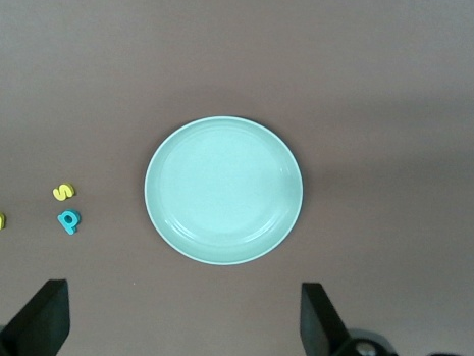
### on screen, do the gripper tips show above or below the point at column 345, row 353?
above

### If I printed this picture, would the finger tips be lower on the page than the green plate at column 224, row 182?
yes

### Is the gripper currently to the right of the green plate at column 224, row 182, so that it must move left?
no

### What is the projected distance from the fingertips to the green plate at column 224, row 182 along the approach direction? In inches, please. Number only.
13.8

